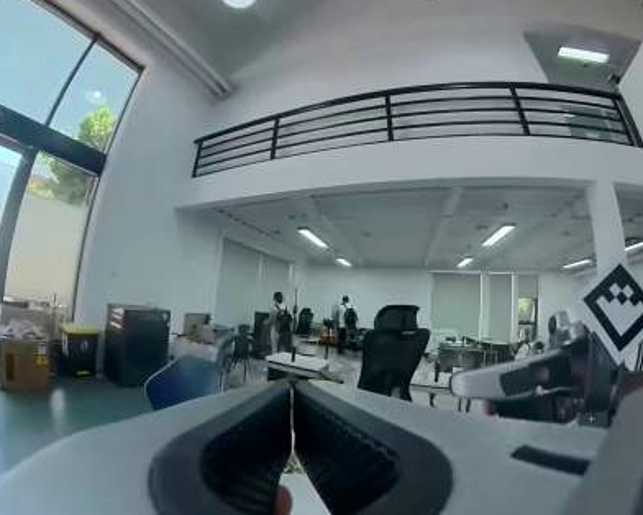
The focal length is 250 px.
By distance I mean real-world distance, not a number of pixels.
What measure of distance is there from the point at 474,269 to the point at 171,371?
6.760m

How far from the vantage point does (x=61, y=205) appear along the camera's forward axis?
76.75 inches

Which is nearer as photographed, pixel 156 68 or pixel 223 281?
pixel 156 68

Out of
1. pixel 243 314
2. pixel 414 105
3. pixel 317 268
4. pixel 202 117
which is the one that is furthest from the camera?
pixel 317 268

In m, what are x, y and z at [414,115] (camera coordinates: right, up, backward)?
(1.078, 1.591, -2.557)

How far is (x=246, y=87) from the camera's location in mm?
3636

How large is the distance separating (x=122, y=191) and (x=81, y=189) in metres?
0.536

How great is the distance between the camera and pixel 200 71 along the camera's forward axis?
3218 millimetres

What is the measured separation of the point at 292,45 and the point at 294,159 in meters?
2.171

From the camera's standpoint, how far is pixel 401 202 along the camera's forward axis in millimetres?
3382

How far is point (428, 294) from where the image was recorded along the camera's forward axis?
226.51 inches

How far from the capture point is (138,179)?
274.3 cm

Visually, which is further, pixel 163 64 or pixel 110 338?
pixel 163 64

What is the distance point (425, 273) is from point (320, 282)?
2.579m

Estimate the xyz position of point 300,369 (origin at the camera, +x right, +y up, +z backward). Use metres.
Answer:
(-0.184, -1.119, -2.322)

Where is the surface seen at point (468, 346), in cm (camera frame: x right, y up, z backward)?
(280.6, -165.7, -428.6)

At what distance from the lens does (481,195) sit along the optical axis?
2.924 metres

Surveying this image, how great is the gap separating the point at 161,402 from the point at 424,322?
5.769m

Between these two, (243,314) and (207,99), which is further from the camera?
(243,314)

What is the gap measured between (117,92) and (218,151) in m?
1.799

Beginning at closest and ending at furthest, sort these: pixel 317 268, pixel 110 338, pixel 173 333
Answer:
pixel 110 338, pixel 173 333, pixel 317 268

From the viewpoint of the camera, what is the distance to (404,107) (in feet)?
8.563

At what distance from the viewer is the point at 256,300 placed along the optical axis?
5.504 metres
